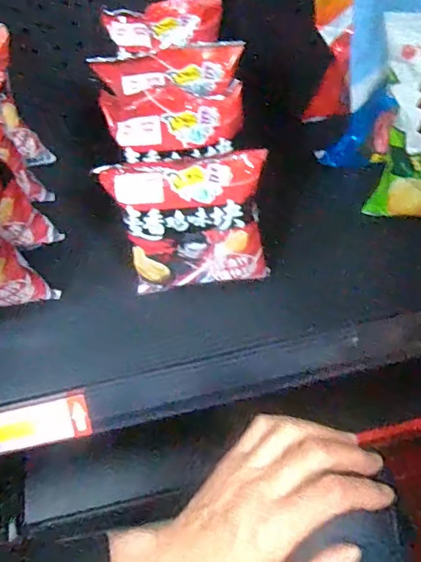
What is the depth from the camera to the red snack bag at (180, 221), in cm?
42.8
